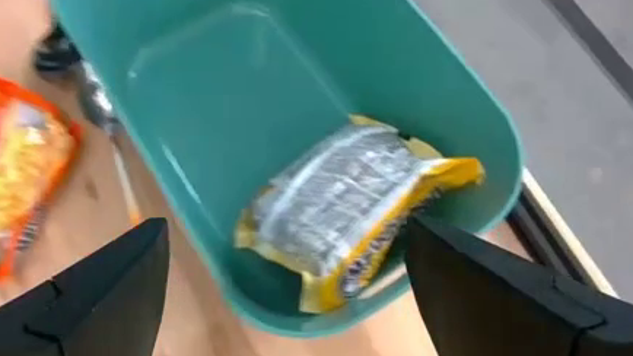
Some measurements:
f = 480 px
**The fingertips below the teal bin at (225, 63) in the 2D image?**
yes

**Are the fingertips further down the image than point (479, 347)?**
no

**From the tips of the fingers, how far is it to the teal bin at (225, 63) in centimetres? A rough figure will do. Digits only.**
31

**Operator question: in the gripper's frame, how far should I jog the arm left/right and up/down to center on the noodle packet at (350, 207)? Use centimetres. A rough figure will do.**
right 5, down 7

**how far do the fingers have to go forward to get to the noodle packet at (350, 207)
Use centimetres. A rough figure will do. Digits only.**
16

